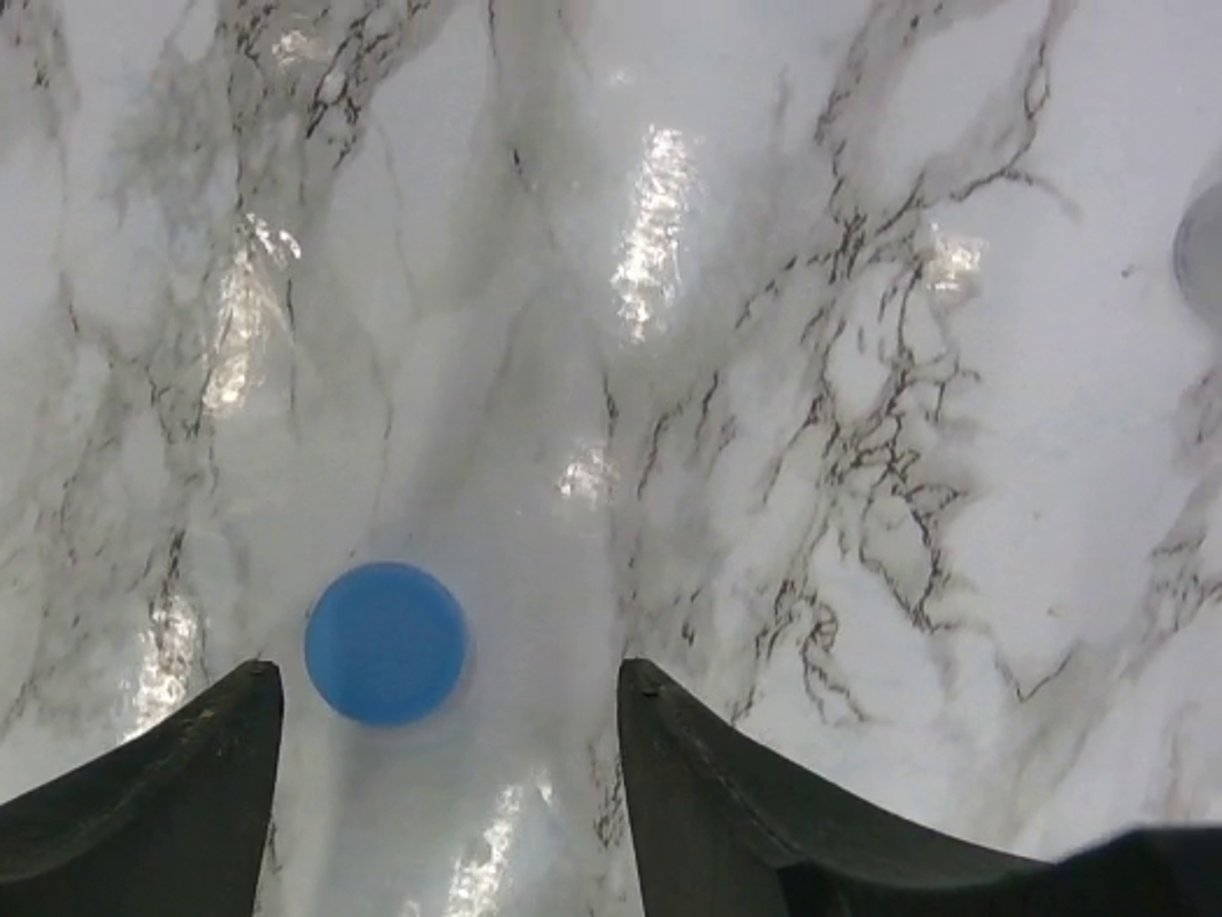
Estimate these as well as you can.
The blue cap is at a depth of 0.187 m.
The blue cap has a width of 0.033 m.
